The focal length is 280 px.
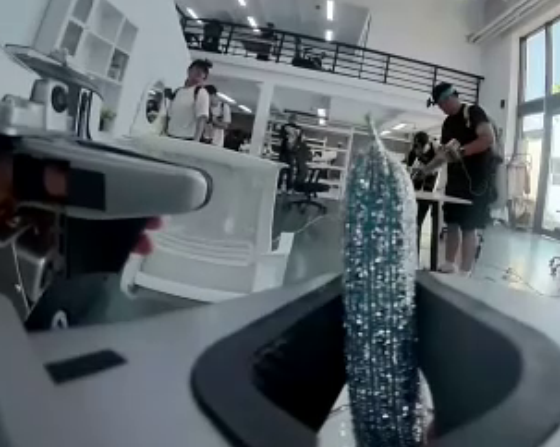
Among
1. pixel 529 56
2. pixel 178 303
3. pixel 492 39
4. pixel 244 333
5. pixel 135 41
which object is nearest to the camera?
pixel 244 333

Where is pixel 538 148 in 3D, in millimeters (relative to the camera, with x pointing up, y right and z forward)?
(1085, 4636, 3462)

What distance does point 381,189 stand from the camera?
7.7 centimetres

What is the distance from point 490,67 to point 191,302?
696.7 centimetres

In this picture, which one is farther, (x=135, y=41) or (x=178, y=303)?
(x=135, y=41)

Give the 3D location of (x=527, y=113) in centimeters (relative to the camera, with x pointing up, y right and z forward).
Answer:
(190.8, 474.1, 362.9)

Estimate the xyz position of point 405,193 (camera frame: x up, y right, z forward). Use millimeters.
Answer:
(8, 37, 78)

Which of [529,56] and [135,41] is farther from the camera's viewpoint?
[529,56]

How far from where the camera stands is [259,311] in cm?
8.3

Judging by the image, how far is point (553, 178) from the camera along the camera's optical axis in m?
3.202

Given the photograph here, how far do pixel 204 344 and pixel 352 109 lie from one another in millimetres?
6377

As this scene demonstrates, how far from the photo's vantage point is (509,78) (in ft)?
12.102

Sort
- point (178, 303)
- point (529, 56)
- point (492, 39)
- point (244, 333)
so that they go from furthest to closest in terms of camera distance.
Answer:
point (492, 39) > point (529, 56) > point (178, 303) > point (244, 333)

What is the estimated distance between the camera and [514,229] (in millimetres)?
3926

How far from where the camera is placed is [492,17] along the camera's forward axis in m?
3.584

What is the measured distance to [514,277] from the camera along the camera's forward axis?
2.114 metres

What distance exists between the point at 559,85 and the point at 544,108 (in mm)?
526

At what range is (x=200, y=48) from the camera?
19.093 ft

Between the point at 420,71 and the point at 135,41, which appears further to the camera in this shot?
the point at 420,71

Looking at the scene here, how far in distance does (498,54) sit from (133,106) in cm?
686.5

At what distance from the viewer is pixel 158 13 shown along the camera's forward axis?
288.3 centimetres

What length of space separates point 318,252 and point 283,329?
291.2cm

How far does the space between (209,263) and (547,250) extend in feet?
13.800
